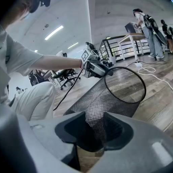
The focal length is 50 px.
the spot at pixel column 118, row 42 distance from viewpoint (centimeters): 133.0
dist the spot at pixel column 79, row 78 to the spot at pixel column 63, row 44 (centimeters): 576.7
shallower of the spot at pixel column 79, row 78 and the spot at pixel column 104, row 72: spot at pixel column 104, row 72
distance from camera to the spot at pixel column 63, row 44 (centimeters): 462.0
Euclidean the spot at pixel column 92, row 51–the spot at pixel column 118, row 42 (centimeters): 213.7
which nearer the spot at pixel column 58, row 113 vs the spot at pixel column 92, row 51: spot at pixel column 92, row 51
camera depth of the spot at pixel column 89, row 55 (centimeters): 23.6
